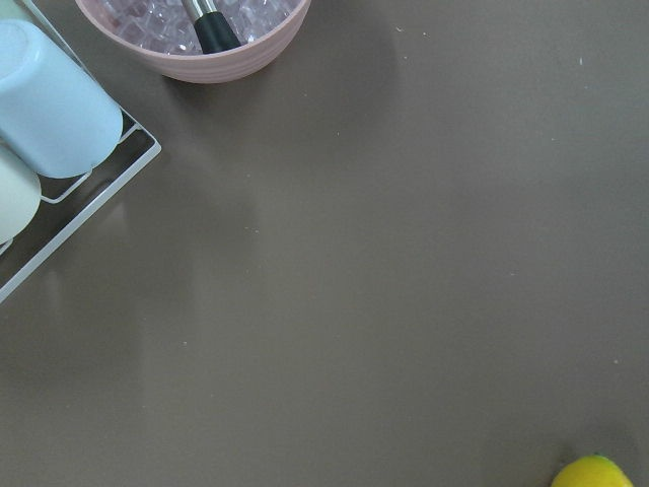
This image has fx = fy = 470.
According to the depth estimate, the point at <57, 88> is 28.3 cm from the camera.
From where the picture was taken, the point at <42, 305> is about 39.3 cm away.
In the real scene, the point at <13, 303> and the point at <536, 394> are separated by 44.5 cm, point to point.
